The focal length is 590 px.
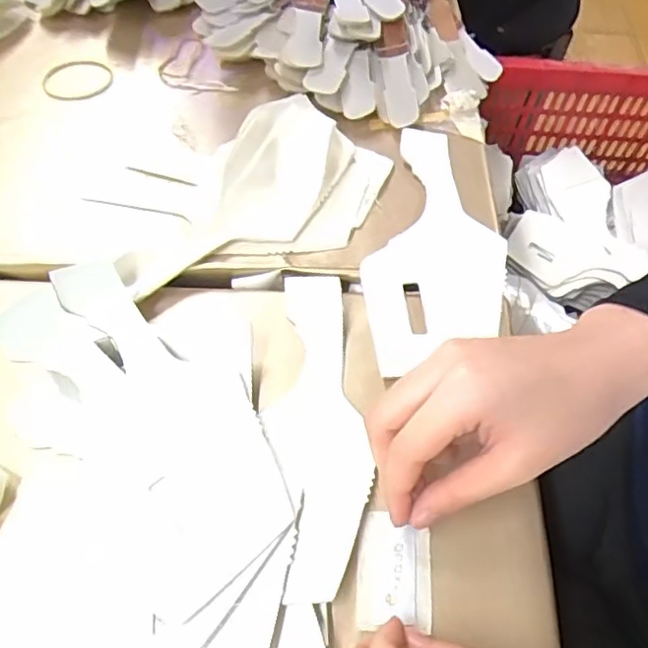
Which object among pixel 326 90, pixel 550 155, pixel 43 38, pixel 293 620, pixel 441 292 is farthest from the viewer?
pixel 550 155

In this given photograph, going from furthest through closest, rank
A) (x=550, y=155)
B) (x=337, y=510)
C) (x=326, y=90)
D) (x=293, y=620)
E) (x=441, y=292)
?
1. (x=550, y=155)
2. (x=326, y=90)
3. (x=441, y=292)
4. (x=337, y=510)
5. (x=293, y=620)

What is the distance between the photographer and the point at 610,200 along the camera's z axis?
2.630 feet

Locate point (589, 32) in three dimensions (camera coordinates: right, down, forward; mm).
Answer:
(717, -786, 1602)

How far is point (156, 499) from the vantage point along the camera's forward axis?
286mm

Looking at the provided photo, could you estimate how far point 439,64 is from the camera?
1.476 feet

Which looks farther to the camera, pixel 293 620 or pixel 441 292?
pixel 441 292

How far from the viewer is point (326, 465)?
1.014 ft

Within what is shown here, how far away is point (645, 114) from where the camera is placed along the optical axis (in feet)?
2.558

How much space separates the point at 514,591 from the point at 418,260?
0.636 feet

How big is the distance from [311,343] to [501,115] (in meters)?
0.589

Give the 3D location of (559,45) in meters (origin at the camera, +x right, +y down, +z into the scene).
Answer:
(0.372, -0.439, 0.936)

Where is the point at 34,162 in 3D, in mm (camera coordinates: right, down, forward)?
(-202, -113, 414)

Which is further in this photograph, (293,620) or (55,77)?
(55,77)

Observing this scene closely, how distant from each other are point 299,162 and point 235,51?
4.55 inches

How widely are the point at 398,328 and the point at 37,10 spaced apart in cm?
39.4

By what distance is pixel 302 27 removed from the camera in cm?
43.0

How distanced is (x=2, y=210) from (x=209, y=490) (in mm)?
243

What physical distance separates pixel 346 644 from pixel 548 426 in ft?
0.452

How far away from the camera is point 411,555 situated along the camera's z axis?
0.296 m

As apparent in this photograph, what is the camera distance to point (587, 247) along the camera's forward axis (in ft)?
2.424

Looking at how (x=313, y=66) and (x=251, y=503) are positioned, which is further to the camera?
(x=313, y=66)

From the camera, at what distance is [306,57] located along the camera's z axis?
41.6cm
